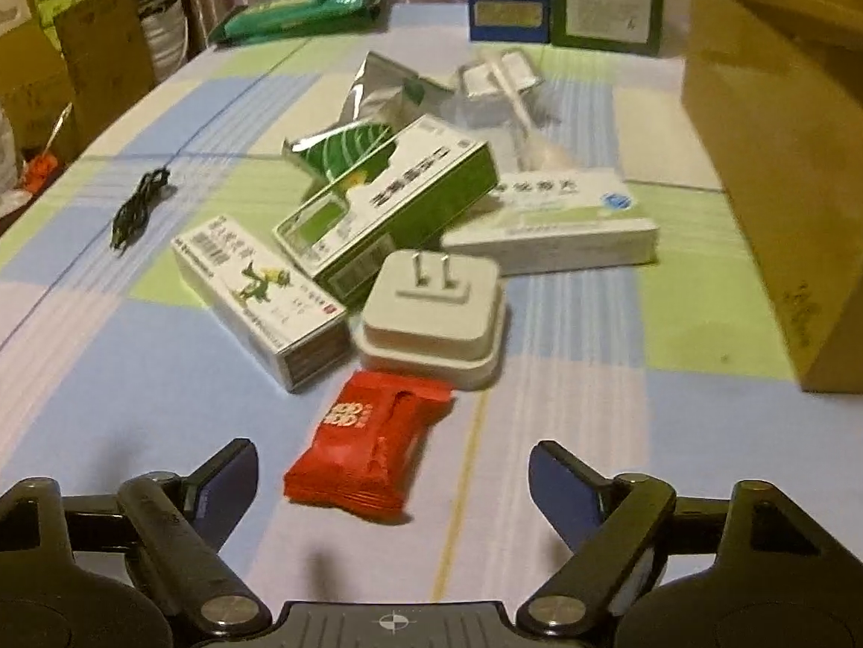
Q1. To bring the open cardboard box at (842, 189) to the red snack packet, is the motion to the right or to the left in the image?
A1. left

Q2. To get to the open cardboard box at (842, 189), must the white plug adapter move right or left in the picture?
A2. right

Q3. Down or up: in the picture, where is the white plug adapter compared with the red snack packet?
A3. up

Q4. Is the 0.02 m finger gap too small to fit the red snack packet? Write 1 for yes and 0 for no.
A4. 1

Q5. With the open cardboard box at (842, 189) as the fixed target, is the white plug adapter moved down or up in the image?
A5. up

